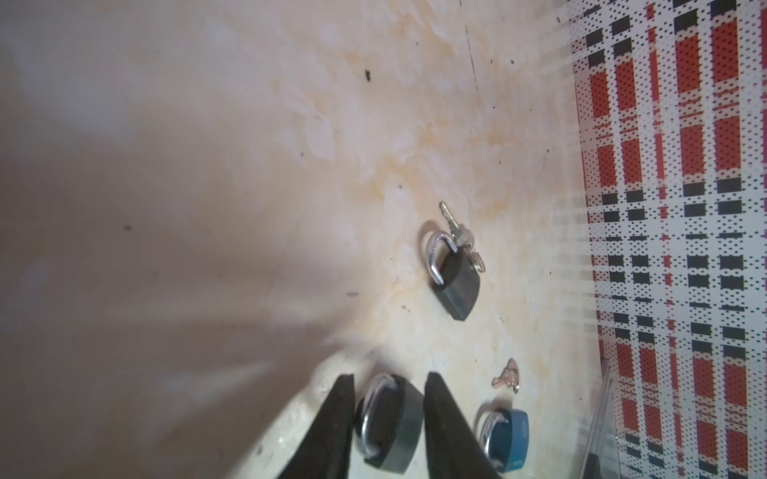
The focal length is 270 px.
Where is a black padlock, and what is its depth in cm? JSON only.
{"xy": [456, 278], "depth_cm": 15.3}
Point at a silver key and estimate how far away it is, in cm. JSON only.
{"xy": [461, 233], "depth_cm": 17.6}
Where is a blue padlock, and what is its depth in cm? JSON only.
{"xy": [504, 436], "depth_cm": 19.3}
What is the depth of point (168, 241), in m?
0.075
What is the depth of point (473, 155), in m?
0.196
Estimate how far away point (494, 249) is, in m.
0.213
